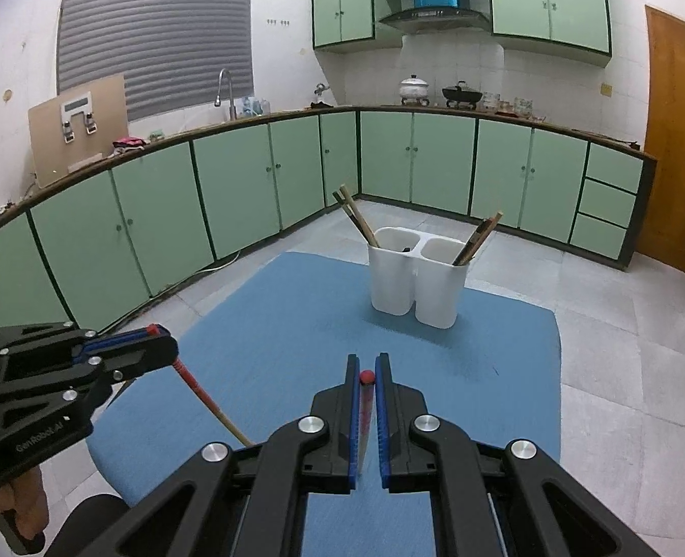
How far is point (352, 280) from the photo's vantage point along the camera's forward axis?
60.0cm

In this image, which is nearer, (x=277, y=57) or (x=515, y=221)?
(x=515, y=221)

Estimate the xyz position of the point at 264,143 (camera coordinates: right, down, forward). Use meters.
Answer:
(-0.462, -0.781, 1.664)

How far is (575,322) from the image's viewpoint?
1.123m

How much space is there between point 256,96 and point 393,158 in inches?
46.21

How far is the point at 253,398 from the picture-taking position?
0.379 metres

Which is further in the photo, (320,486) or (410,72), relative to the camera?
(410,72)

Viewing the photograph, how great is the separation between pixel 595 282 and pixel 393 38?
2390 millimetres

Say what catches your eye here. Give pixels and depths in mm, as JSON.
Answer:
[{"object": "white two-compartment utensil holder", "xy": [418, 275], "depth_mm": 442}, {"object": "blue mat", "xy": [285, 323], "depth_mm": 504}]

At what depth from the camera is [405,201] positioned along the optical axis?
2350 mm

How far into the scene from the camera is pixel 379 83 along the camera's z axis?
97.84 inches

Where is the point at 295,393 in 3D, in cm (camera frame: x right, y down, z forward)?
(-6.2, 14.9, 38.6)

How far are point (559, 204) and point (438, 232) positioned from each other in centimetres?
83.7

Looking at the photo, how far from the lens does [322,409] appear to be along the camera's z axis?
0.093 m

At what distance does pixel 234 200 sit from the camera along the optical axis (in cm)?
164.9

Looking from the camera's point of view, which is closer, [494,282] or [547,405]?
[547,405]

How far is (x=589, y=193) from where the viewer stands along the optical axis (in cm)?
141.1

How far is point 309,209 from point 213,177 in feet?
2.589
